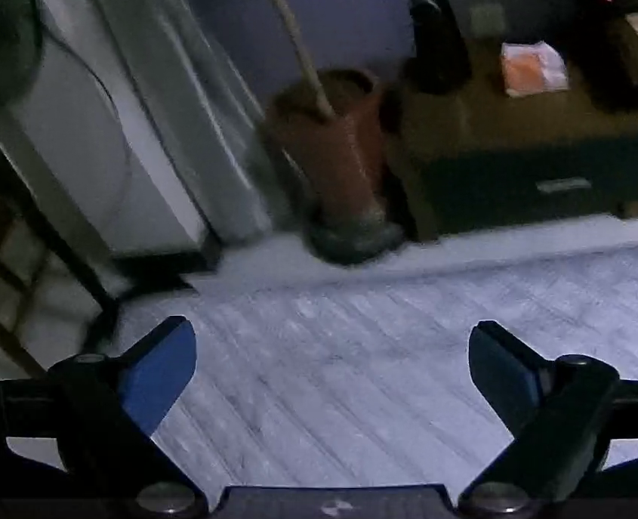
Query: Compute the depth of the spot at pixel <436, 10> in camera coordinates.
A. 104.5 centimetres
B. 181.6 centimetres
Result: A. 104.5 centimetres
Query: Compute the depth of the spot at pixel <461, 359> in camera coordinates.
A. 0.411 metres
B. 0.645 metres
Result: B. 0.645 metres
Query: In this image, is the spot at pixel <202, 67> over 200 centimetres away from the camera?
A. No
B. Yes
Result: A. No
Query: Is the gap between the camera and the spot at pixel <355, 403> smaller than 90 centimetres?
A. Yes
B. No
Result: A. Yes
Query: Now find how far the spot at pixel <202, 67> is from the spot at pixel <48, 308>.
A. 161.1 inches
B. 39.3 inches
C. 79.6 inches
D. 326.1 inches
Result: B. 39.3 inches
